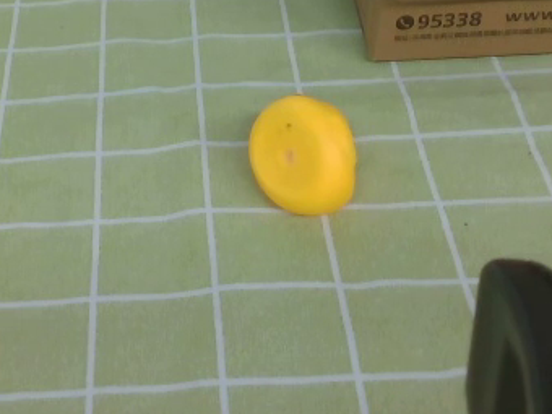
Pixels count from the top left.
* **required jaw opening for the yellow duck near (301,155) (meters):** 0.042
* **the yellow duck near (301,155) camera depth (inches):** 14.5
